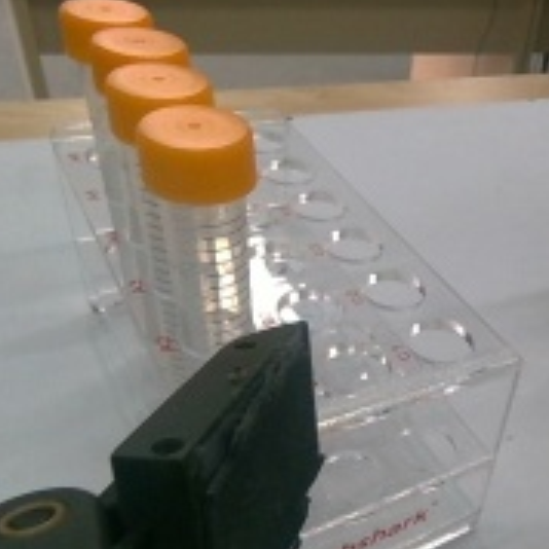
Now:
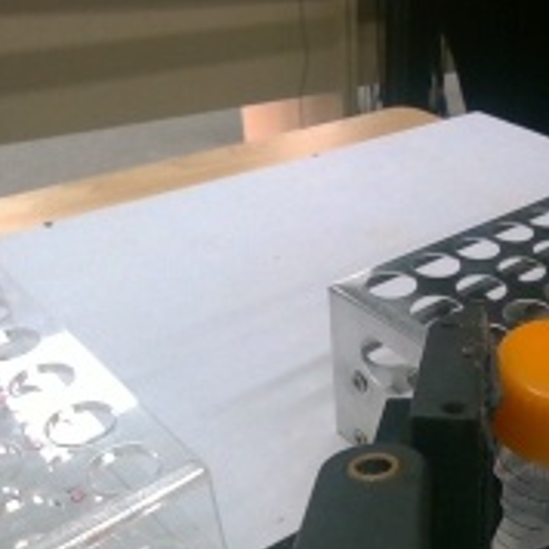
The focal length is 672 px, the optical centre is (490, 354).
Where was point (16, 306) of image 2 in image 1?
[319, 173]
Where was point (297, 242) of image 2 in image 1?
[517, 178]
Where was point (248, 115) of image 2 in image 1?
[418, 63]
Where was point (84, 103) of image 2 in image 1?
[281, 26]
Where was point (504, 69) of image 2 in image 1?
out of view
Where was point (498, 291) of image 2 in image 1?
out of view
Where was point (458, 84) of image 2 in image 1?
out of view
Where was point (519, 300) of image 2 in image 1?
out of view
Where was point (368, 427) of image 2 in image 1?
out of view
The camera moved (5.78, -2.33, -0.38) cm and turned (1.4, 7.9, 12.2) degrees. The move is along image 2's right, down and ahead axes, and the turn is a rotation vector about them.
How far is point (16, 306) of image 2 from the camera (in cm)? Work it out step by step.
In image 1: (319, 173)
Lens distortion: small
Corrected for the turn = (319, 173) rotated by (-1.4, -7.9, -12.2) degrees = (183, 234)
Shift in x = 183 − 16 = 167 px
Pixels from centre = 183 − 490 = -307 px
Depth = (focal length × move right − pixels from centre × move ahead) ÷ shift = (672 × 5.78 − (-307) × (-0.38)) ÷ 167 = (3884.16 − 116.66) ÷ 167 = 3767.5 ÷ 167 = 22.6 cm
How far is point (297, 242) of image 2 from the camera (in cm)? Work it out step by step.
In image 1: (517, 178)
Lens distortion: small
Corrected for the turn = (517, 178) rotated by (-1.4, -7.9, -12.2) degrees = (389, 202)
Shift in x = 389 − 297 = 92 px
Pixels from centre = 389 − 490 = -101 px
Depth = (focal length × move right − pixels from centre × move ahead) ÷ shift = (672 × 5.78 − (-101) × (-0.38)) ÷ 92 = (3884.16 − 38.38) ÷ 92 = 3845.78 ÷ 92 = 41.8 cm
